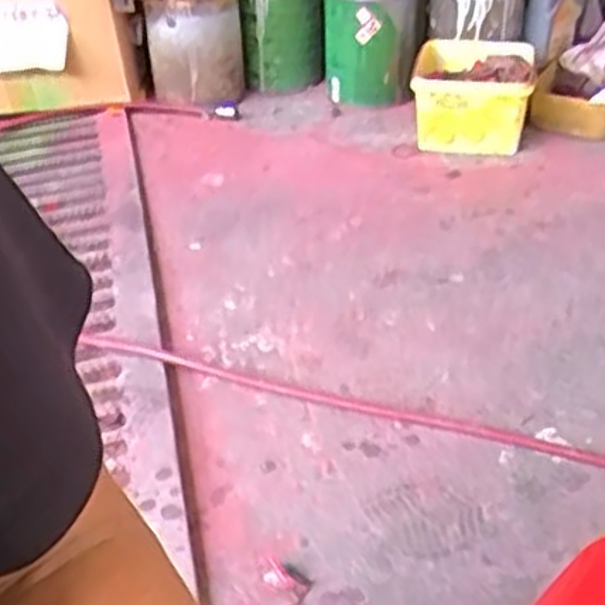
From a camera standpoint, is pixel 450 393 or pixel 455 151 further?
pixel 455 151

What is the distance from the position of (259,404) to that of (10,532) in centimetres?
82.0

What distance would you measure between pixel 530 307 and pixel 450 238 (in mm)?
202

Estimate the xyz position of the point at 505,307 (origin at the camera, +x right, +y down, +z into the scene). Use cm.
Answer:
(26.5, 0.6, 124.4)

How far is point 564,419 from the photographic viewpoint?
1.047 m

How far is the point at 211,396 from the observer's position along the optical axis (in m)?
1.107

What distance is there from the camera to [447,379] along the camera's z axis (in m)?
1.108

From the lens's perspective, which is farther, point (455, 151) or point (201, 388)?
point (455, 151)

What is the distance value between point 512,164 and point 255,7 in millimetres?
580

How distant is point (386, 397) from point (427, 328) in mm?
151

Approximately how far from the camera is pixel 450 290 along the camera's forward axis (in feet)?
4.181

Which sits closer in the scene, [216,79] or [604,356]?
[604,356]

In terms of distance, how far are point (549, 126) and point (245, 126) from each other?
52.4 cm

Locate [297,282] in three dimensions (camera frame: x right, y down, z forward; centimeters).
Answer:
(-0.6, -2.7, 129.9)

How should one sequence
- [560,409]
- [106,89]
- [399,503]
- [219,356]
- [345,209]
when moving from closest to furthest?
1. [399,503]
2. [560,409]
3. [219,356]
4. [345,209]
5. [106,89]

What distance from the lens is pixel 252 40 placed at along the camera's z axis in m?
1.811

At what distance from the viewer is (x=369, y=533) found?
928 mm

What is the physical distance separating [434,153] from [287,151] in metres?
0.255

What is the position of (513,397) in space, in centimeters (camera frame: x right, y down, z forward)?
(24.2, 10.9, 108.2)

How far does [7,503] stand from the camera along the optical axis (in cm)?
27.7

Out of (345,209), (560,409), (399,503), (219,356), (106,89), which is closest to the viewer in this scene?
(399,503)

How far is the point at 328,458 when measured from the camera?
3.347 feet

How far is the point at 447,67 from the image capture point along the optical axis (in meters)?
1.676
